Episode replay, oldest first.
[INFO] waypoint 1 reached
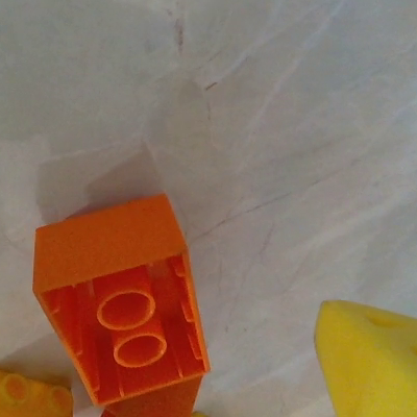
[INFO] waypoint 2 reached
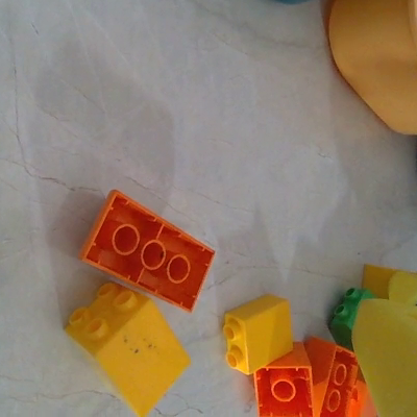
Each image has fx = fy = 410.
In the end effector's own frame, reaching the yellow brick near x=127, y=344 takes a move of 1.0 centimeters to the left, 6.1 centimeters down and 4.6 centimeters forward.
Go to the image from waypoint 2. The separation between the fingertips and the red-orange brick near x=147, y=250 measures 9.2 centimeters.
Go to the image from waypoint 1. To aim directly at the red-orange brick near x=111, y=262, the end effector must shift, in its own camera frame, up.
